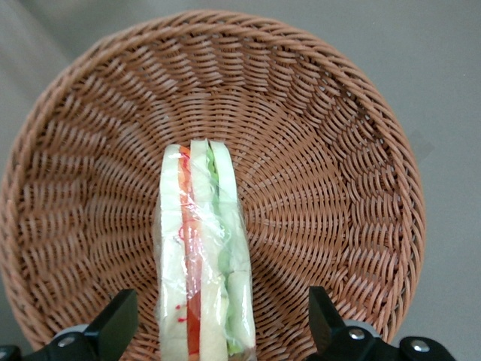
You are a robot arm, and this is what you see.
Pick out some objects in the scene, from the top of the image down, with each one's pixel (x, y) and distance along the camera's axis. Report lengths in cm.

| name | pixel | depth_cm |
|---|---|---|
| brown wicker basket | [331, 195] | 24.2 |
| wrapped sandwich | [205, 312] | 13.9 |

